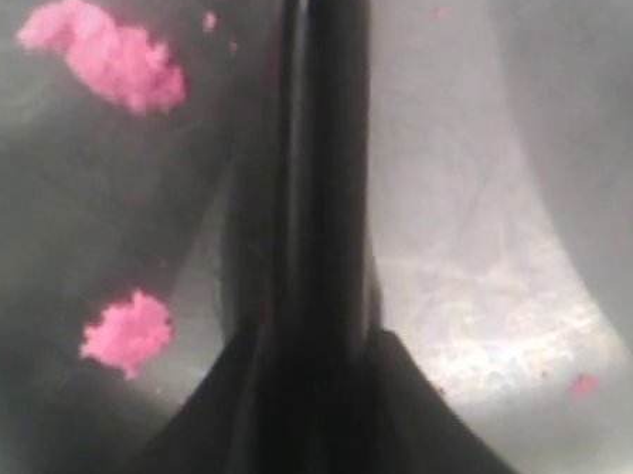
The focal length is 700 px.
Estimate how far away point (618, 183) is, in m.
0.12
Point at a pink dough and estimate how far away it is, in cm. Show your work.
Pixel: (130, 71)
Edges: (88, 86), (127, 26)
Apparent size = sqrt((127 - 88)**2 + (86 - 26)**2) = 72 px
Actual size ~ 1.0 cm
Depth = focal length * actual size / apparent size = 700 * 1.0 / 72 = 9.7 cm
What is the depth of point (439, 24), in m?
0.11
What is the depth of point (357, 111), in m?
0.11
